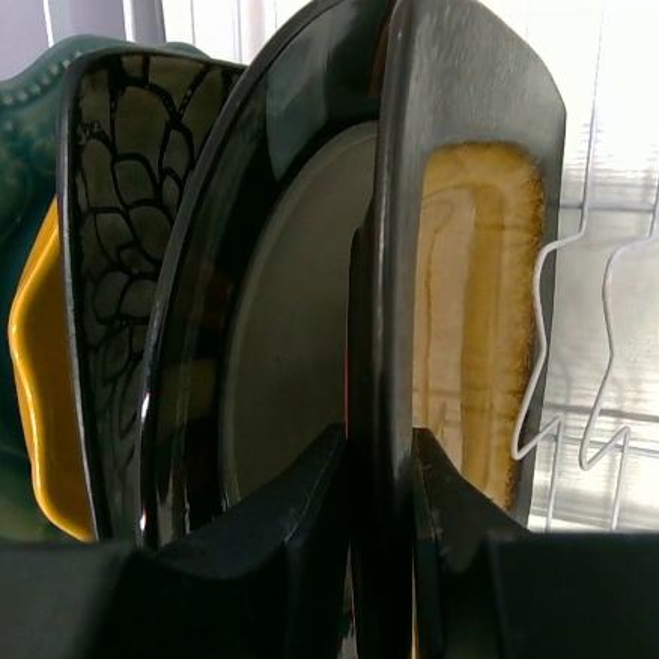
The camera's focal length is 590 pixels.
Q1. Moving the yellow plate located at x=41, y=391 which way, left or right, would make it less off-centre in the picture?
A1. right

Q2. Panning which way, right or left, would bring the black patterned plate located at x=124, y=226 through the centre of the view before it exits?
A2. left

